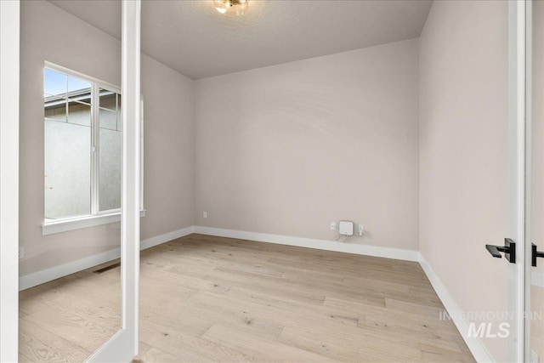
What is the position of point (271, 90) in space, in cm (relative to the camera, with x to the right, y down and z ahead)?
(-1, -150, 388)

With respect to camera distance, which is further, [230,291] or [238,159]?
[238,159]

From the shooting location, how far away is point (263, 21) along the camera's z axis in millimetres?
2777

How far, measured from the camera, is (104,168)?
137 centimetres

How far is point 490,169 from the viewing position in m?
1.32

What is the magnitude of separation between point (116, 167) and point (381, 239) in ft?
10.5

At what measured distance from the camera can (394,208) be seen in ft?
10.5

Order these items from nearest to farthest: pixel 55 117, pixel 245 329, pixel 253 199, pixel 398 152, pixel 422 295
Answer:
pixel 55 117
pixel 245 329
pixel 422 295
pixel 398 152
pixel 253 199

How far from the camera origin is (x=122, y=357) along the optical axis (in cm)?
134

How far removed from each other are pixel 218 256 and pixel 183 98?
285 cm

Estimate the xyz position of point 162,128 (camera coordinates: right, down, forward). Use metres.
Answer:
(-1.78, -0.86, 3.85)

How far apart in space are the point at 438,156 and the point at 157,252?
366 cm

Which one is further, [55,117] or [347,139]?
[347,139]

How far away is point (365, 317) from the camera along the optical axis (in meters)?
1.87

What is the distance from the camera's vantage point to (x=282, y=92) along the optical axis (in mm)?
3797

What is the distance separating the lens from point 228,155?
13.9ft

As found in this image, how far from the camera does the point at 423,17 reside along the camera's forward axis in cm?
266

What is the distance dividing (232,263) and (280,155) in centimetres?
180

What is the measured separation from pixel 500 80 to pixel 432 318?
67.8 inches

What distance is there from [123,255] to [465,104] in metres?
2.42

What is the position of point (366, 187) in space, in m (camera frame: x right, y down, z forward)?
(1.34, 0.08, 3.33)

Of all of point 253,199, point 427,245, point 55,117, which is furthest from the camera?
point 253,199

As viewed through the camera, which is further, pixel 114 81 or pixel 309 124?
pixel 309 124
